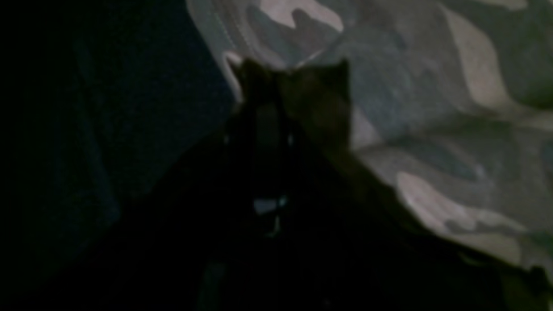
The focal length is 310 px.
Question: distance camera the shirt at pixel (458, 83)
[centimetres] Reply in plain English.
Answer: The photo places the shirt at pixel (458, 83) at a depth of 10.8 cm.

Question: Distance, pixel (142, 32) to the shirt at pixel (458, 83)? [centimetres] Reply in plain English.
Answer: The distance from pixel (142, 32) to the shirt at pixel (458, 83) is 14.7 cm.

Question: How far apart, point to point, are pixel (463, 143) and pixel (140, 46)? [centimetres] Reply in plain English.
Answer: Pixel (140, 46) lies at a distance from pixel (463, 143) of about 15.4 cm.

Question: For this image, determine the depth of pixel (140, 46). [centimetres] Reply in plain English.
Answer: Pixel (140, 46) is at a depth of 15.8 cm.

